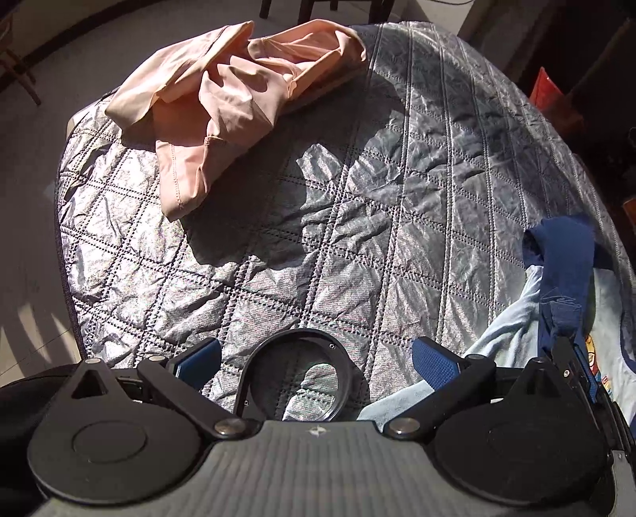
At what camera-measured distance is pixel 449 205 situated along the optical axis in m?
0.243

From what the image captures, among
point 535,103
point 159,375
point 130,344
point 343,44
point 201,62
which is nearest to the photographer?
point 159,375

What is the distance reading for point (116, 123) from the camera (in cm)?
21.4

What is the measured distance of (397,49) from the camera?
1.070ft

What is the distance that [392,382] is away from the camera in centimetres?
18.7

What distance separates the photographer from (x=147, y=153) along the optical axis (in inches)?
8.63

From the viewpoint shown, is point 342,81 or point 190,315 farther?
point 342,81

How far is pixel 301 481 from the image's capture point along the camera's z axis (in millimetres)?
45

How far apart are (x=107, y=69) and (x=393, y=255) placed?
4.793ft

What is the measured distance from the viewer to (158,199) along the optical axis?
20.8 cm

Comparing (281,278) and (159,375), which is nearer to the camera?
(159,375)

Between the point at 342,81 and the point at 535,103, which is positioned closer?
the point at 342,81

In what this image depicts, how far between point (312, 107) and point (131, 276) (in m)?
0.220

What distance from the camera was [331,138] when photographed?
0.811ft

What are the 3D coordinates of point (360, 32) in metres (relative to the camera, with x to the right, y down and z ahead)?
(0.066, -0.353, 0.331)

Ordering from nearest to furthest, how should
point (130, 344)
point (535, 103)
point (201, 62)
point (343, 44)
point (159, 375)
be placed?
1. point (159, 375)
2. point (130, 344)
3. point (201, 62)
4. point (343, 44)
5. point (535, 103)

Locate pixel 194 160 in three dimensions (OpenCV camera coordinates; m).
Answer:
(-0.092, -0.082, 0.200)

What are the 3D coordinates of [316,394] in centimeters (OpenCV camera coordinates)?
(0.0, 8.0, 17.9)

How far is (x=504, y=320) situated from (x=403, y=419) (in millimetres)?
195

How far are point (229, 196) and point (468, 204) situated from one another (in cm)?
21.0

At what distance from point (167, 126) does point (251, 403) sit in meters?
0.237

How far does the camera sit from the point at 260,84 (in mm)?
221

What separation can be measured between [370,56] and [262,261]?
312mm
